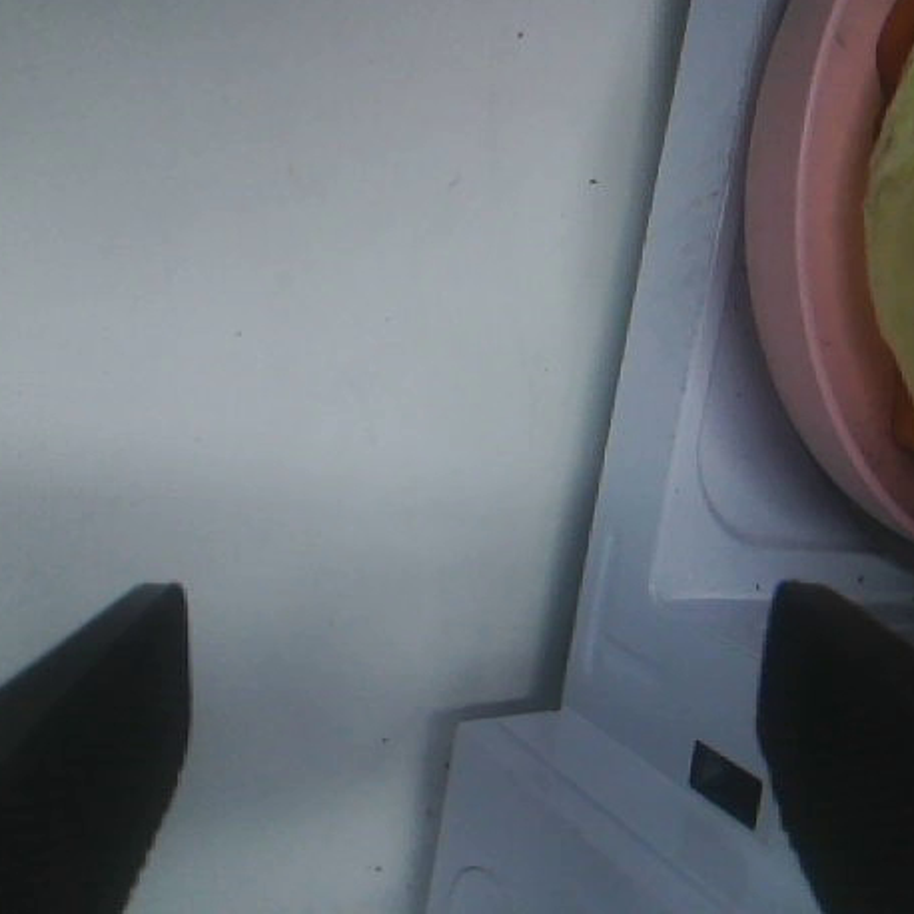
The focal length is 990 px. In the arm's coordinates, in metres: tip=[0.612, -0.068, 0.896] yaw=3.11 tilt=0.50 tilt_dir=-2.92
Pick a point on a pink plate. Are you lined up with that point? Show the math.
Pink plate: at (807, 344)
Going straight down, the gripper lands at: (185, 389)
Gap right in the image ≈ 0.129 m
Gap up in the image ≈ 0.015 m
Image right, in the arm's axes = (cos(yaw), sin(yaw)) = (cos(3.11), sin(3.11)) = (-1.000, 0.032)
Image up, in the arm's axes = (-sin(yaw), cos(yaw)) = (-0.032, -1.000)
Move = gap right × image right + gap up × image up = 0.129 × (-1.000, 0.032) + 0.015 × (-0.032, -1.000) = (-0.129, -0.011) m
New position = tip + move = (0.612, -0.068) + (-0.129, -0.011) = (0.483, -0.079) m
Distance to move = √((-0.129)² + (-0.011)²) = 0.129 m
Lined up (within 0.02 m)? 0.129 ≥ 0.02, so no
